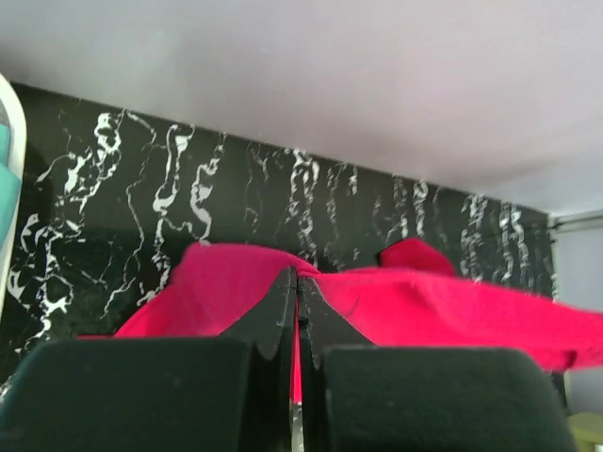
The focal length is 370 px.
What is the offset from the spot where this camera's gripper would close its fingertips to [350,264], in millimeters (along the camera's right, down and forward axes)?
(68, 29, 360)

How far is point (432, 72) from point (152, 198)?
304 millimetres

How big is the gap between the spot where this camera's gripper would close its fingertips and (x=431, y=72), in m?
0.248

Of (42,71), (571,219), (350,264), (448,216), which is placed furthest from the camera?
(571,219)

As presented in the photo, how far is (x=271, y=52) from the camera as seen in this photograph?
11.51 inches

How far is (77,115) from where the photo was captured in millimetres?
373

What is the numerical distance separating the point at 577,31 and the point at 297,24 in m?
0.198

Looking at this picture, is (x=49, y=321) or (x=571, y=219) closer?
(x=49, y=321)

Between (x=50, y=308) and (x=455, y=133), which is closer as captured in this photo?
(x=50, y=308)

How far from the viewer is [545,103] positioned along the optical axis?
0.351 meters

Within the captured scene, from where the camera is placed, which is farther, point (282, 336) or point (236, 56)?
point (236, 56)

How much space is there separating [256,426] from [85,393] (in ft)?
0.070

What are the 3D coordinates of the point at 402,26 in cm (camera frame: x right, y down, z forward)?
(7.1, -14.4, 25.9)

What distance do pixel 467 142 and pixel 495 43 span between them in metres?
0.191

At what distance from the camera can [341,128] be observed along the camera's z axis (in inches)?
16.75

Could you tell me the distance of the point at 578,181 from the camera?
57.6 cm

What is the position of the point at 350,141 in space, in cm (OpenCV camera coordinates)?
(6.0, -11.0, 46.1)

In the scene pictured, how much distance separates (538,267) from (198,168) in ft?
2.222

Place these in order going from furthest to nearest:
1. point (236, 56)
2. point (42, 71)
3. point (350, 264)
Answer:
point (350, 264), point (42, 71), point (236, 56)

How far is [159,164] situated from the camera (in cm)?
40.6

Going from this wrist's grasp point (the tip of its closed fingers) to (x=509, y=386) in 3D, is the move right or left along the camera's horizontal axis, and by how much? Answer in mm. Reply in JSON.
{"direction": "right", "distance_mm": 19}

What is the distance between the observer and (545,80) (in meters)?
0.315

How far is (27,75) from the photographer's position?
1.111 ft

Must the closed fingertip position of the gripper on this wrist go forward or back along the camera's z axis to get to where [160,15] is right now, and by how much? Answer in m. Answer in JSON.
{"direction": "forward", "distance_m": 0.107}

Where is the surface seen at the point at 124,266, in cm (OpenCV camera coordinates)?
(-18.3, 3.8, 37.5)

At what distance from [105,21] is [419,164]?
1.362 ft

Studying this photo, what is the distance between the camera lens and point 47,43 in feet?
0.959
